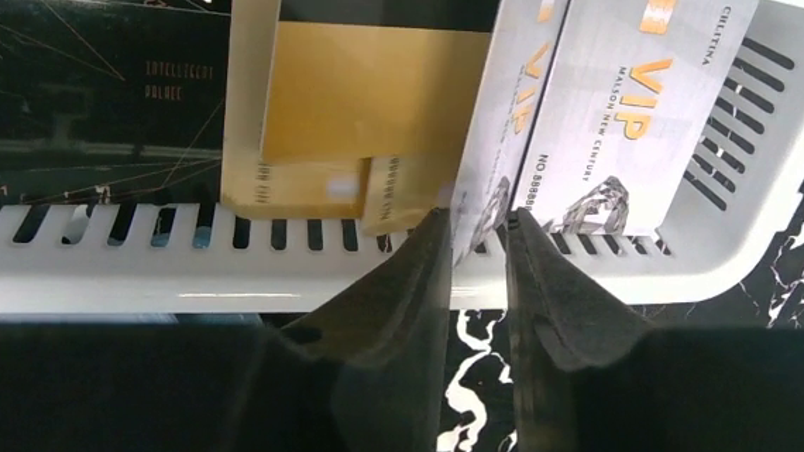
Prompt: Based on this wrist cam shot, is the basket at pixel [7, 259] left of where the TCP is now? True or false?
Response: true

